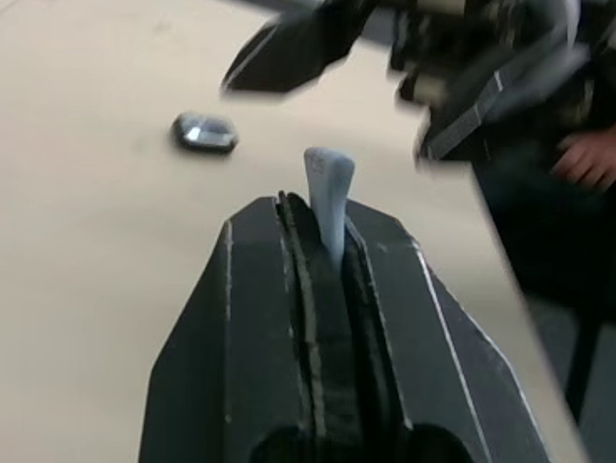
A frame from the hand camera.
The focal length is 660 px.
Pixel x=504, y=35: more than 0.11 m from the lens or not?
yes
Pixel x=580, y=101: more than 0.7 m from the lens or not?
no
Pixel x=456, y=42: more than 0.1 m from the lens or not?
yes
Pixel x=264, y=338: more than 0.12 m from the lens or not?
no
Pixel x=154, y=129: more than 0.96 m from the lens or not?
no
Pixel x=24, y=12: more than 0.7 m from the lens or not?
no
